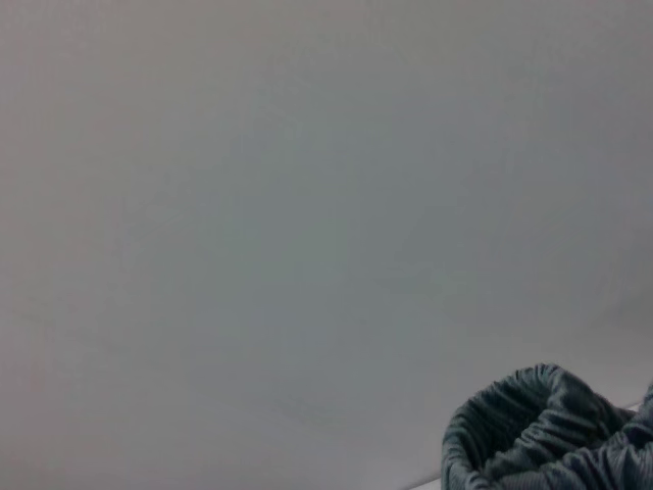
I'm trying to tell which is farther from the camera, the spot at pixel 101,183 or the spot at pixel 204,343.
Of the spot at pixel 101,183 and the spot at pixel 204,343, the one sitting further away is the spot at pixel 204,343.

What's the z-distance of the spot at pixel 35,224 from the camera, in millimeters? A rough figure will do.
The distance from the camera to the spot at pixel 35,224 comes out to 365 mm.

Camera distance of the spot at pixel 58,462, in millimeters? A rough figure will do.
Along the camera's viewing axis, the spot at pixel 58,462 is 741 mm out.

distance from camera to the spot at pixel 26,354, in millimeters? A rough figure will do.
In this image, the depth of the spot at pixel 26,354 is roughly 517 mm.

